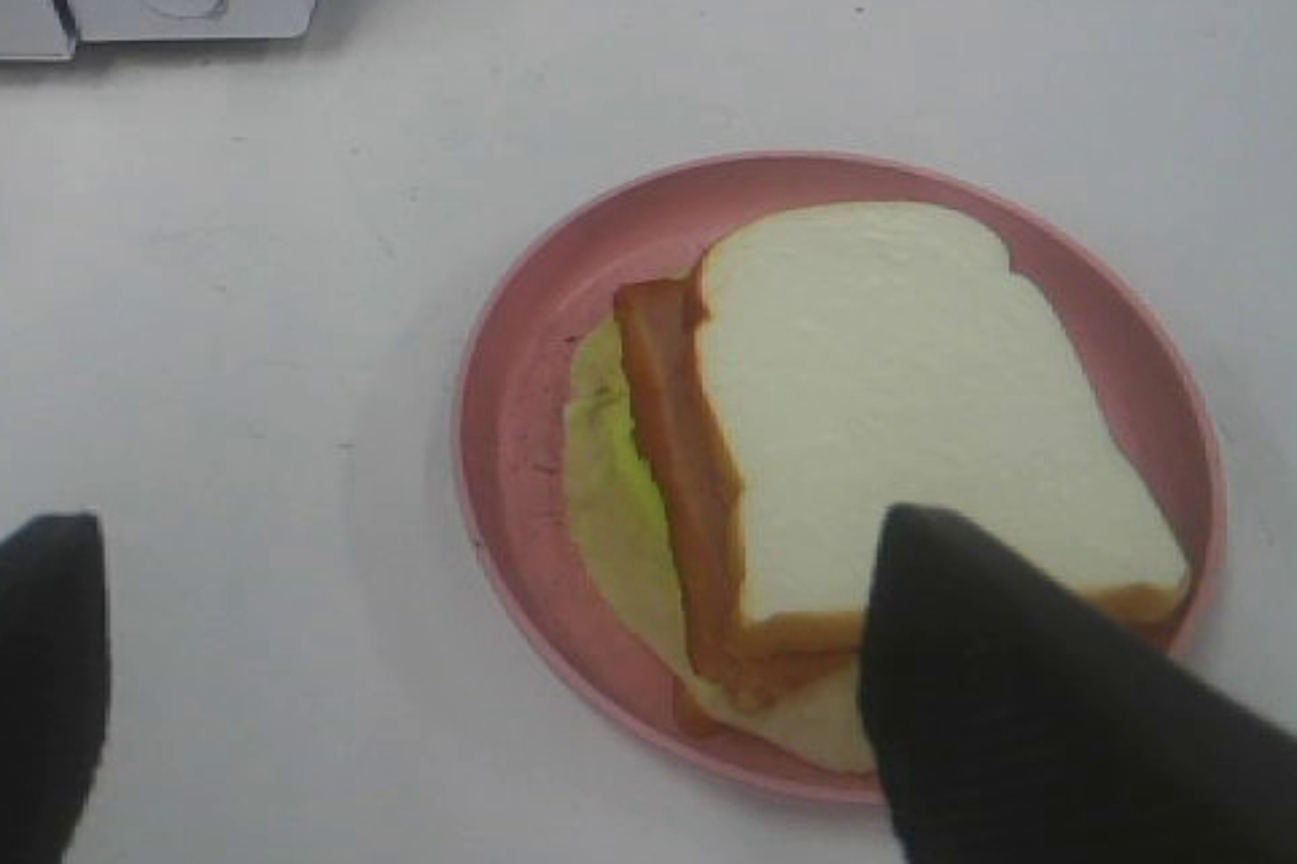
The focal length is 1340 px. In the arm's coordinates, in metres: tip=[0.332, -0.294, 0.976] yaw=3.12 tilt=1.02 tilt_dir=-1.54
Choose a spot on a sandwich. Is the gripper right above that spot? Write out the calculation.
Sandwich: at (889, 421)
Spot straight below the gripper: below the image
Gap right in the image ≈ 0.095 m
Gap up in the image ≈ 0.129 m
Image right, in the arm's axes = (cos(yaw), sin(yaw)) = (cos(3.12), sin(3.12)) = (-1.000, 0.022)
Image up, in the arm's axes = (-sin(yaw), cos(yaw)) = (-0.022, -1.000)
Move = gap right * image right + gap up * image up = 0.095 * (-1.000, 0.022) + 0.129 * (-0.022, -1.000) = (-0.098, -0.127) m
Target = tip + move = (0.332, -0.294) + (-0.098, -0.127) = (0.234, -0.421) m
Distance to move = sqrt((-0.098)^2 + (-0.127)^2) = 0.160 m
Lined up (within 0.02 m)? 0.160 >= 0.02, so no
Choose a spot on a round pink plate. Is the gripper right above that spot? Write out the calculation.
Round pink plate: at (526, 445)
Spot straight below the gripper: below the image
Gap right in the image ≈ 0.001 m
Gap up in the image ≈ 0.153 m
Image right, in the arm's axes = (cos(yaw), sin(yaw)) = (cos(3.12), sin(3.12)) = (-1.000, 0.022)
Image up, in the arm's axes = (-sin(yaw), cos(yaw)) = (-0.022, -1.000)
Move = gap right * image right + gap up * image up = 0.001 * (-1.000, 0.022) + 0.153 * (-0.022, -1.000) = (-0.004, -0.153) m
Target = tip + move = (0.332, -0.294) + (-0.004, -0.153) = (0.328, -0.447) m
Distance to move = sqrt((-0.004)^2 + (-0.153)^2) = 0.153 m
Lined up (within 0.02 m)? 0.153 >= 0.02, so no
